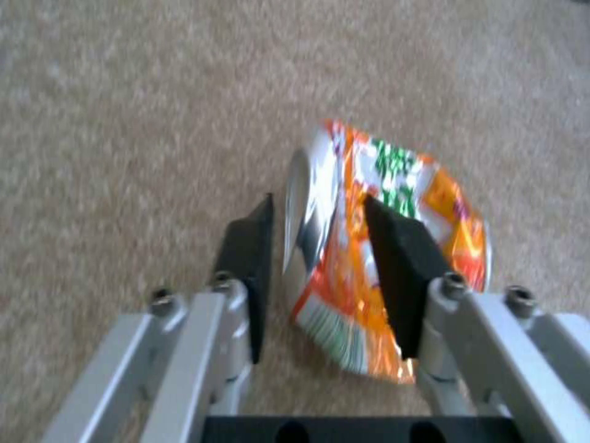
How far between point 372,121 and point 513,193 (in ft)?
0.485

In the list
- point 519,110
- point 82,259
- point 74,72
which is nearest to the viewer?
point 82,259

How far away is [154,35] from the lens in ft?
0.651

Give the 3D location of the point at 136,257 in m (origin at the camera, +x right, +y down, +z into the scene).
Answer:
(-0.078, 0.014, 0.146)

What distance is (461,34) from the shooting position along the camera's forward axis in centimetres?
35.5

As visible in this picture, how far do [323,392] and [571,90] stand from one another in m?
0.489

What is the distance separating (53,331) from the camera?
0.125 meters

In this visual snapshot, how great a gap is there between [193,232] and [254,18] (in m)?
0.149

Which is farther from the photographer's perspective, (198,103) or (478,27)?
(478,27)

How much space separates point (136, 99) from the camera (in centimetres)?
17.6

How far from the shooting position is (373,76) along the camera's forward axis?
0.865 feet

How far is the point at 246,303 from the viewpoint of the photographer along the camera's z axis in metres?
0.085

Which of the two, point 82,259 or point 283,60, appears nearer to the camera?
point 82,259

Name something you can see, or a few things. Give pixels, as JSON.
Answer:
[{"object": "can", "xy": [352, 258]}]

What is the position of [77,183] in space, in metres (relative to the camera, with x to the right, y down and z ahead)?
(-0.110, -0.014, 0.149)

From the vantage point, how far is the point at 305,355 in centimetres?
15.7

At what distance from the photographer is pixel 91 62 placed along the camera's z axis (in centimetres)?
17.6

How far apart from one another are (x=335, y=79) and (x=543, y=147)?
0.251 meters
